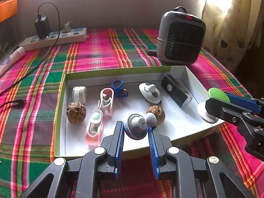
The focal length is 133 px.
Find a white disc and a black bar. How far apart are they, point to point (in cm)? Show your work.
White disc: at (150, 92), depth: about 21.5 cm
Black bar: at (175, 93), depth: about 23.0 cm
Offset in the image plane: about 4.8 cm
Depth offset = 23.0 - 21.5 = 1.5 cm
Distance = sqrt(offset in the image plane^2 + depth offset^2) = sqrt(4.8^2 + 1.5^2) = 5.0 cm
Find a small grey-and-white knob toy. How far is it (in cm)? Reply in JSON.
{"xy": [138, 125], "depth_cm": 10.7}
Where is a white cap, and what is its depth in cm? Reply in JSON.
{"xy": [79, 93], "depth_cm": 19.1}
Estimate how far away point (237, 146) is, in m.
0.175
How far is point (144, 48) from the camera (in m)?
0.386
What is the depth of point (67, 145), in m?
0.152
